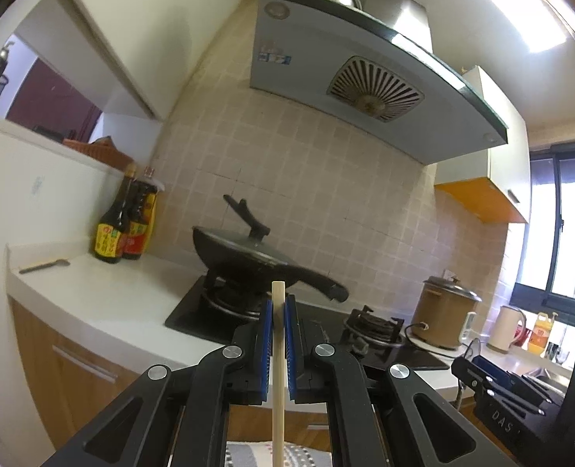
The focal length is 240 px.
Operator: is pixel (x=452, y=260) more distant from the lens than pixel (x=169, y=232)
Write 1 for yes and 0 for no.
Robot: 1
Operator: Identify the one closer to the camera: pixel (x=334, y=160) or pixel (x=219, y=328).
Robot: pixel (x=219, y=328)
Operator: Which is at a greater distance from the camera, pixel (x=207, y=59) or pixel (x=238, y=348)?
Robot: pixel (x=207, y=59)
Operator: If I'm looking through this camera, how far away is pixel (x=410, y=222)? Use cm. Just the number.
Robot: 100.9
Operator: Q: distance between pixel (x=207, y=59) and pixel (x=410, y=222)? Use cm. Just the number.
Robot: 117.6
